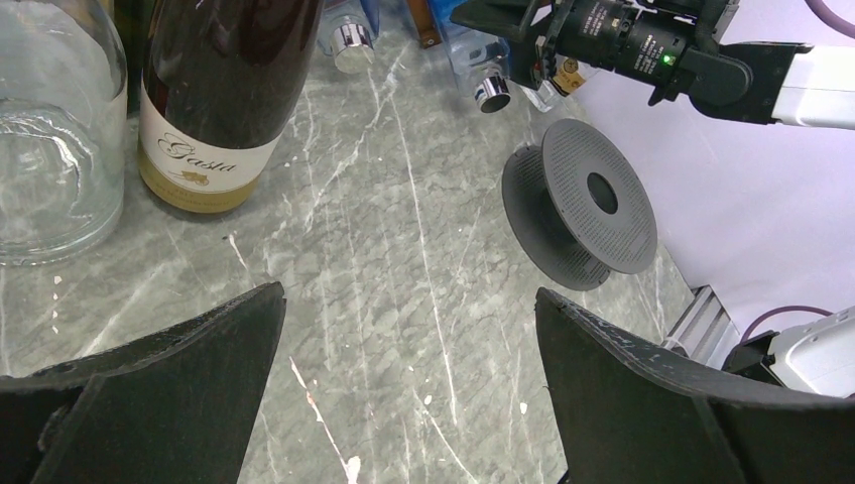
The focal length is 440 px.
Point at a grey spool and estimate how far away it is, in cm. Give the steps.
Position in the image: (577, 204)
Edge pixels: (543, 140), (609, 272)
Size in the image = sqrt((609 - 543)^2 + (272 - 140)^2) = 148 px
Physical size ≈ 15.7 cm
Distance = focal length * physical size / size in the image = 440 * 15.7 / 148 = 46.7 cm
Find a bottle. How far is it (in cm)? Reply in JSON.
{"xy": [230, 47], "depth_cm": 18.2}
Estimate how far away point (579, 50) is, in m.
0.392
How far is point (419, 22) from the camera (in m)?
0.488
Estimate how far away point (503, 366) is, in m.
0.413
